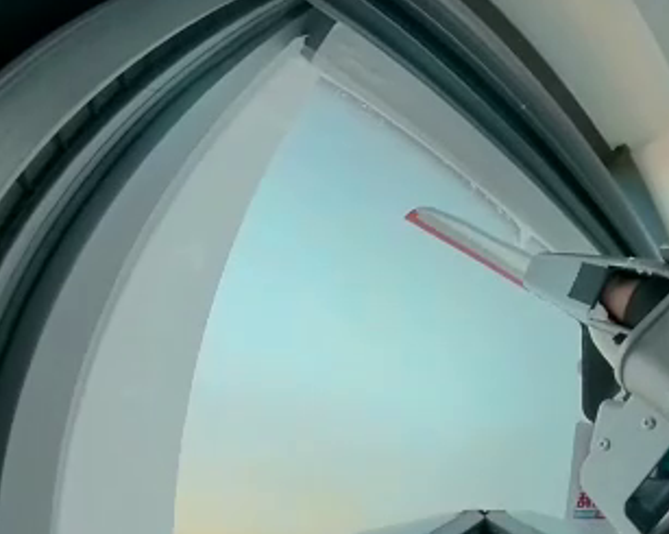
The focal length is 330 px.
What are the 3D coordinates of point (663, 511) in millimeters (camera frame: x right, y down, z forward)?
(109, 85, 55)

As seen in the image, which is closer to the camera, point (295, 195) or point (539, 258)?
point (539, 258)

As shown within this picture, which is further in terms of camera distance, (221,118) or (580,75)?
(580,75)

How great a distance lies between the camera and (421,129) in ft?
0.980

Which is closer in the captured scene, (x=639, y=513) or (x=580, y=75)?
(x=639, y=513)

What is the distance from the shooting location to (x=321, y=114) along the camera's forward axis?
0.270 m

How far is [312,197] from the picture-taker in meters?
0.249

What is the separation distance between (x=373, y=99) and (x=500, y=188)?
150mm

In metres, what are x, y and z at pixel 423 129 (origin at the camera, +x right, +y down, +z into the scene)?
(0.073, -0.128, 0.298)

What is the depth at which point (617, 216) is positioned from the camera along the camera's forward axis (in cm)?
27.7

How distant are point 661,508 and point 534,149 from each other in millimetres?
280

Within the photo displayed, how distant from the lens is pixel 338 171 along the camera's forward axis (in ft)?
0.862

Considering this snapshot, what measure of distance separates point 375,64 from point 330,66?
39 millimetres

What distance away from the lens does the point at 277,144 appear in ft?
0.760

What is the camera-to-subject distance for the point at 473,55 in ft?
0.740

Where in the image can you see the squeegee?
(482,245)

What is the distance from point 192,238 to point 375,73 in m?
0.200

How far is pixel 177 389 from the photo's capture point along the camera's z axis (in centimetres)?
13.9
